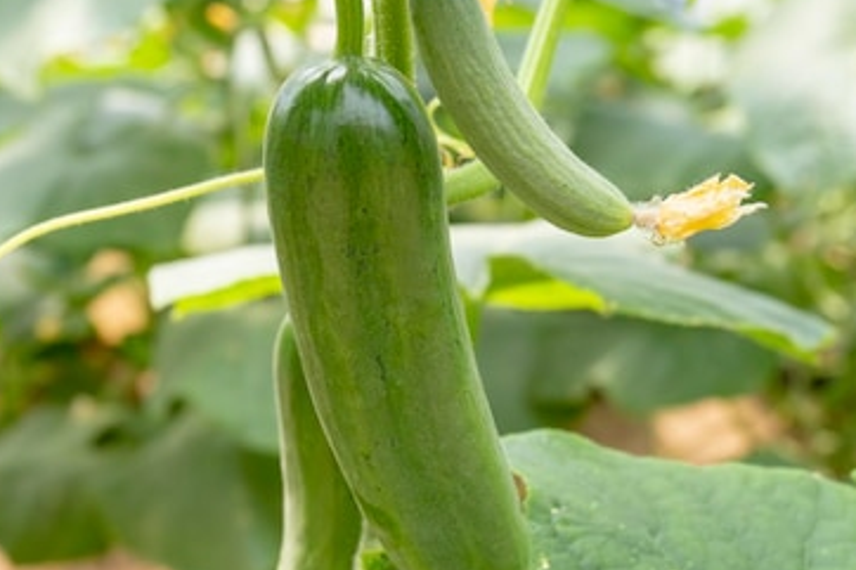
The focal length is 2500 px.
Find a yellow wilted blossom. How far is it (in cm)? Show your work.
Position in the image: (696, 209)
Edges: (637, 225), (750, 192)
Size in the image = √((750 - 637)² + (225 - 192)²) = 118 px
True size ≈ 3.0 cm
Depth = focal length × true size / size in the image = 2500 × 3.0 / 118 = 63.6 cm
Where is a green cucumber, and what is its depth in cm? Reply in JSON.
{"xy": [388, 327], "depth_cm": 60.0}
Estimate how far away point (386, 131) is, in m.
0.597
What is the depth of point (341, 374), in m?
0.604
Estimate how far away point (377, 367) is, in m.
0.601
